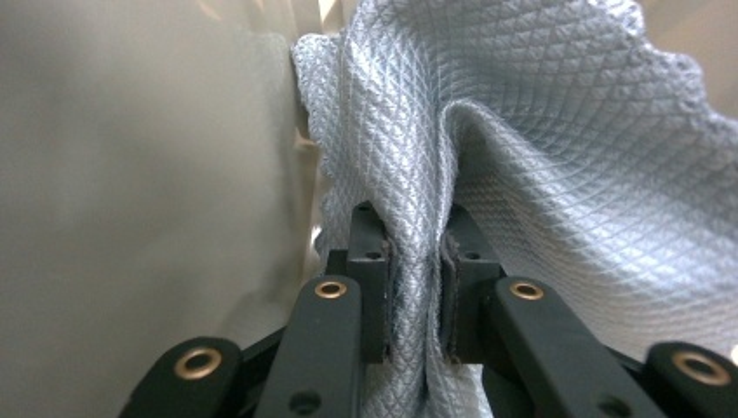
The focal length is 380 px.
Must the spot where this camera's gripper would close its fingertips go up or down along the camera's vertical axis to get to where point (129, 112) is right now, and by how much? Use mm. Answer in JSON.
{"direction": "up", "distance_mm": 36}

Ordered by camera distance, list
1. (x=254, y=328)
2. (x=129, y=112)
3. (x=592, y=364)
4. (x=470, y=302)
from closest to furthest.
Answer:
(x=592, y=364) < (x=470, y=302) < (x=129, y=112) < (x=254, y=328)

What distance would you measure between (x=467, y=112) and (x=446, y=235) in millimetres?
35

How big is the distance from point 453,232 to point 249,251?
97 mm

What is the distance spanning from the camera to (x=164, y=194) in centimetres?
12.5

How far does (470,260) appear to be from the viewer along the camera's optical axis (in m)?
0.078

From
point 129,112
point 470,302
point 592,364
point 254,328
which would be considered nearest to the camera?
point 592,364

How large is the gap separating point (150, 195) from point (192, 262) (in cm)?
2.8

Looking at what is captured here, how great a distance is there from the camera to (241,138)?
14.8 centimetres

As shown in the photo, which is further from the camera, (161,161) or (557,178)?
(161,161)

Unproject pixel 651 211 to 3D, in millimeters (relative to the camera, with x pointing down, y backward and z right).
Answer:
(1, -90, 69)

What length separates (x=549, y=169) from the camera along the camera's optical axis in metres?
0.098

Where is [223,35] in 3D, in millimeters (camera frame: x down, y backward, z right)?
(-66, -143, -55)

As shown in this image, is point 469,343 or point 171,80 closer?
point 469,343

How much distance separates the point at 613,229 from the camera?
92mm

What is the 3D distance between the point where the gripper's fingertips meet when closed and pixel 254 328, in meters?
0.085

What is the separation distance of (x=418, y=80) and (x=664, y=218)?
68 millimetres

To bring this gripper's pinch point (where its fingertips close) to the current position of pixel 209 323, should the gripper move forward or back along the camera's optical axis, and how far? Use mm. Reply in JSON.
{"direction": "forward", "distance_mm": 28}

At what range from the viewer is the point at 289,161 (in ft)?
0.581

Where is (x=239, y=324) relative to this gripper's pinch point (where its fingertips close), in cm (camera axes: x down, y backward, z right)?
(4.0, -3.9, -6.2)

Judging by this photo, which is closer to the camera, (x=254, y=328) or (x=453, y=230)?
(x=453, y=230)

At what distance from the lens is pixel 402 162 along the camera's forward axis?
0.294 feet

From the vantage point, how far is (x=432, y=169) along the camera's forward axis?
0.094 metres

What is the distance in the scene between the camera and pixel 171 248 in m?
0.128

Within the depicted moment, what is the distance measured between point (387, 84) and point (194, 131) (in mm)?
78

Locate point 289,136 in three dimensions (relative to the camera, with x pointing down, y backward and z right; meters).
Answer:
(-0.034, -0.177, -0.037)

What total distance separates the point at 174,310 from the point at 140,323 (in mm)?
11
